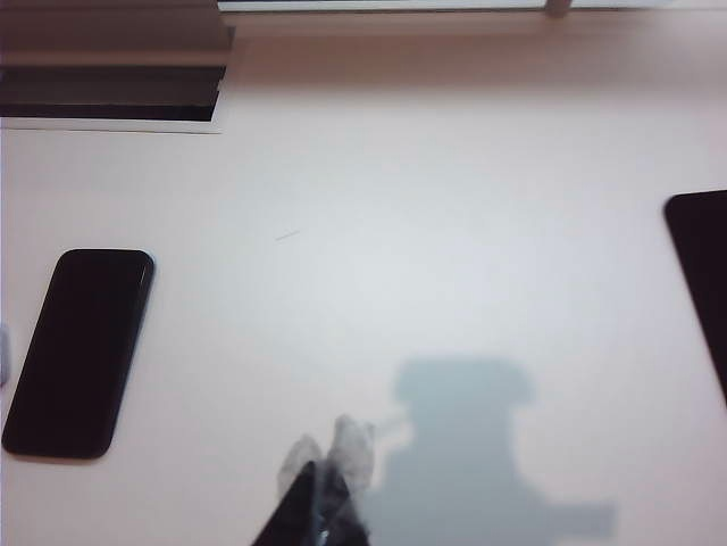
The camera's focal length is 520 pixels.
- the point at (523, 289) depth (from camera): 39.6 cm
- estimated depth of the point at (500, 312): 39.0 cm
- the point at (671, 29) → the point at (500, 312) length: 33.1 cm
